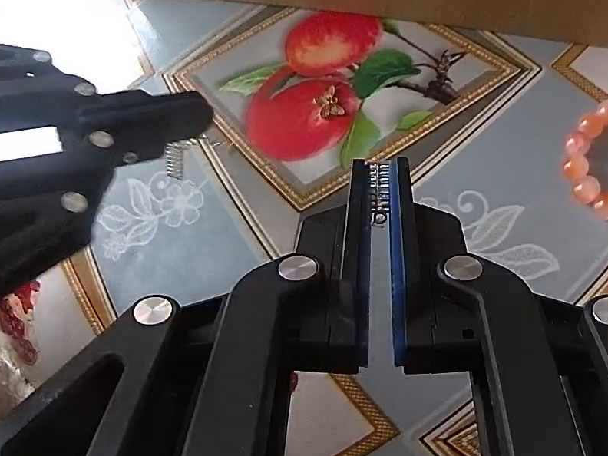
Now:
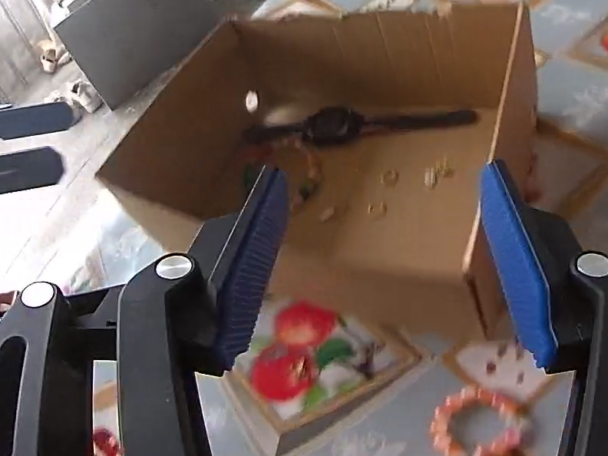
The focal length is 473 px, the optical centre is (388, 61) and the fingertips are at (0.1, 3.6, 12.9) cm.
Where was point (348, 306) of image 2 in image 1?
[397, 6]
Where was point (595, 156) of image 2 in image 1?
out of view
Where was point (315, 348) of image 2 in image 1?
[353, 69]
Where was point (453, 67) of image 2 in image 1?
out of view
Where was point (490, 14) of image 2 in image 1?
out of view
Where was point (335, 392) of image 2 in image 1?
[392, 130]
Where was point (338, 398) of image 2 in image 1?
[398, 138]
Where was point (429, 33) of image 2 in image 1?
out of view
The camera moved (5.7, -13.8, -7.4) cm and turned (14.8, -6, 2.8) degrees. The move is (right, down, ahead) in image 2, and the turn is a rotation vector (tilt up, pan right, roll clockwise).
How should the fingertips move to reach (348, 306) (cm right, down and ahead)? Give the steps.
Same point in image 1: (397, 6)
Lens distortion: too large to triangulate
Estimated depth ≈ 26.2 cm
Right of the camera ≈ -2.4 cm
Down from the camera ≈ 15.1 cm
From the fingertips = (right, down, depth) − fingertips = (-2.4, 15.1, 26.2) − (0.1, 3.6, 12.9) = (-2.5, 11.5, 13.3) cm
Is that point where the fingertips would close? no
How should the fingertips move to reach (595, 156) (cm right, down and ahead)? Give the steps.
Same point in image 1: out of view, so can't triangulate
Estimated depth ≈ 33.1 cm
Right of the camera ≈ 15.8 cm
Down from the camera ≈ 7.3 cm
From the fingertips = (right, down, depth) − fingertips = (15.8, 7.3, 33.1) − (0.1, 3.6, 12.9) = (15.7, 3.7, 20.2) cm
Is that point where the fingertips would close? no
